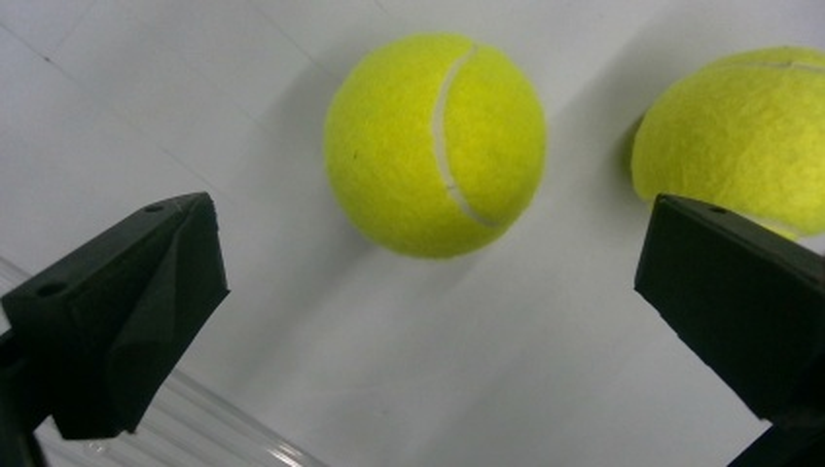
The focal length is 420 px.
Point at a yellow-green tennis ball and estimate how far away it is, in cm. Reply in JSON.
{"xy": [436, 137], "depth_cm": 10.0}
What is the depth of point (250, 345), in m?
0.173
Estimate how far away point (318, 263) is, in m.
0.168
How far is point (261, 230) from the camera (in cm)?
16.3
